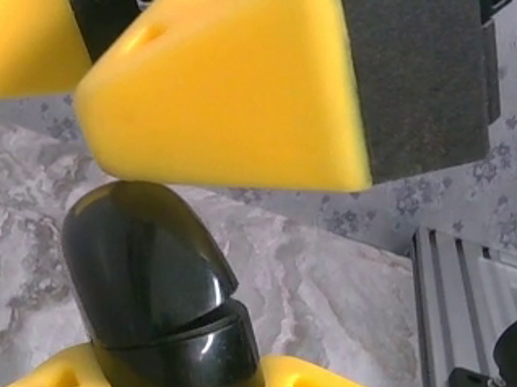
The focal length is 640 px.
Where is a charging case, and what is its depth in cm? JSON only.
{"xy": [160, 352], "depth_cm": 7.5}
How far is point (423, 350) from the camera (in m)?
0.537
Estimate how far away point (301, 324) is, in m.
0.532
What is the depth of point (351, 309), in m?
0.563
